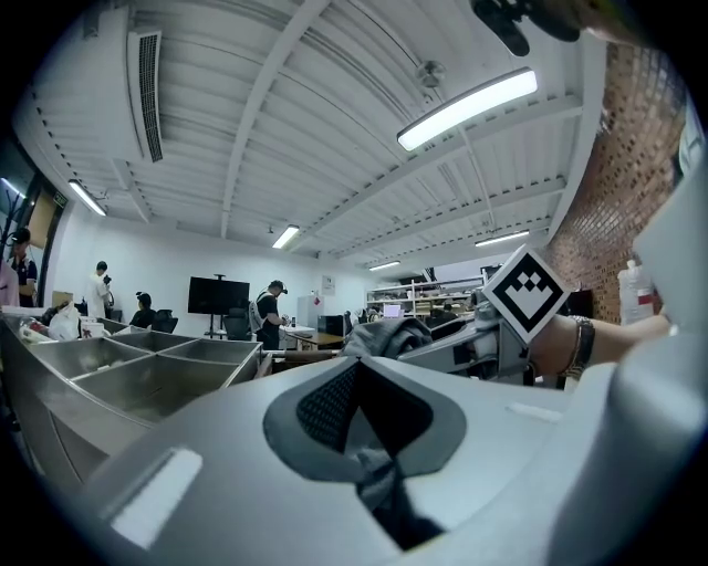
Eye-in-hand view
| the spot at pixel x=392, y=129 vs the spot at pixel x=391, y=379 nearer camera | the spot at pixel x=391, y=379 |
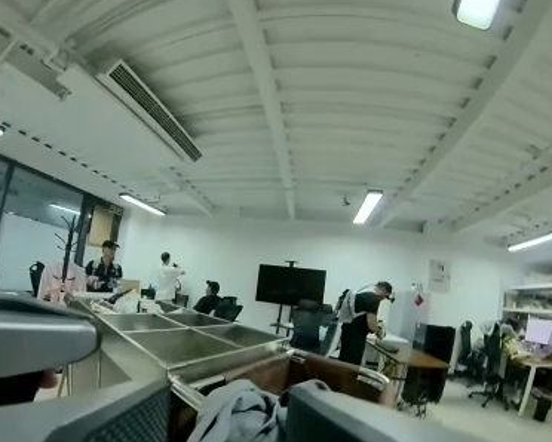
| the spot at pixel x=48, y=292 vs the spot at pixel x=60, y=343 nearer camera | the spot at pixel x=60, y=343 |
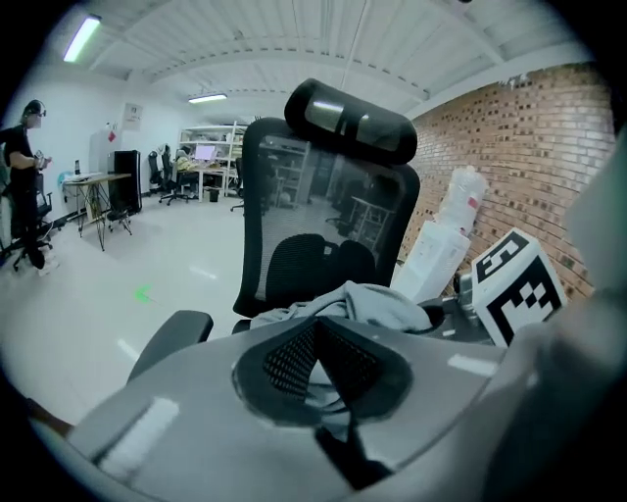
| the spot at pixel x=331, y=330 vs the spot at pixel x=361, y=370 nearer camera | the spot at pixel x=361, y=370 |
